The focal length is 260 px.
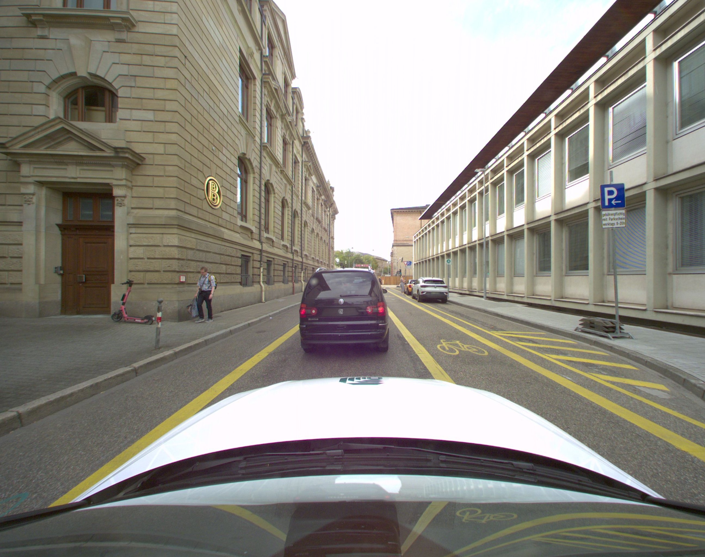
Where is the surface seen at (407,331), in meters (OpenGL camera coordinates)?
(1.42, -1.53, -7.54)

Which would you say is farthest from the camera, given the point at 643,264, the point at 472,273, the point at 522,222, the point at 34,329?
the point at 472,273

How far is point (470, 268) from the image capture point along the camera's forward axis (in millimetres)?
21239

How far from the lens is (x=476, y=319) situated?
9.82m

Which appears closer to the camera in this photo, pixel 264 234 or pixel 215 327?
pixel 215 327

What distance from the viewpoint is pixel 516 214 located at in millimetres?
14986

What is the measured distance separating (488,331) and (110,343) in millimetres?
9312

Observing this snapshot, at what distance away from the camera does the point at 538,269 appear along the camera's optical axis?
43.2ft

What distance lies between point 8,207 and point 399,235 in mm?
60761

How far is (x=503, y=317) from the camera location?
34.9 ft

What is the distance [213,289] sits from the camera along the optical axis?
8576 millimetres

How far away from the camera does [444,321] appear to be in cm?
922

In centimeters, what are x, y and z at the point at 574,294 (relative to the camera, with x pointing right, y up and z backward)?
(891, -70, -1084)

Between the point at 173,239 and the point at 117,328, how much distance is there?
2864 millimetres

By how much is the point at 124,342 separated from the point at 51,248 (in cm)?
561

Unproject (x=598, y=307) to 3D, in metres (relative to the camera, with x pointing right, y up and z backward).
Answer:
(8.58, -1.09, -9.39)

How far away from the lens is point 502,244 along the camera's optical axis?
658 inches

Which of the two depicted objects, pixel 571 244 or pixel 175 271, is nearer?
pixel 175 271

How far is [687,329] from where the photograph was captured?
694 centimetres

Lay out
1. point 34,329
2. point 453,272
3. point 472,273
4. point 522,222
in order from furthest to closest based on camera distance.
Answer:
point 453,272 → point 472,273 → point 522,222 → point 34,329

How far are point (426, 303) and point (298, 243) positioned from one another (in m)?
14.1

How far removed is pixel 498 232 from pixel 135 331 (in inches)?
700
